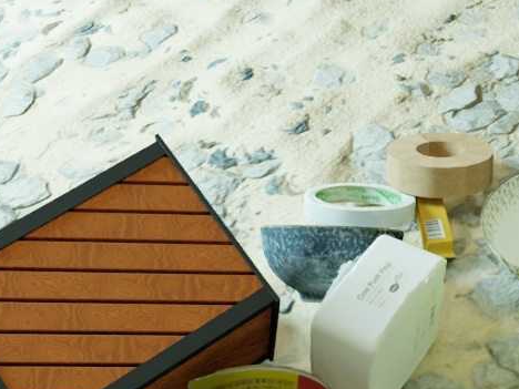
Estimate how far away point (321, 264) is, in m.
0.775
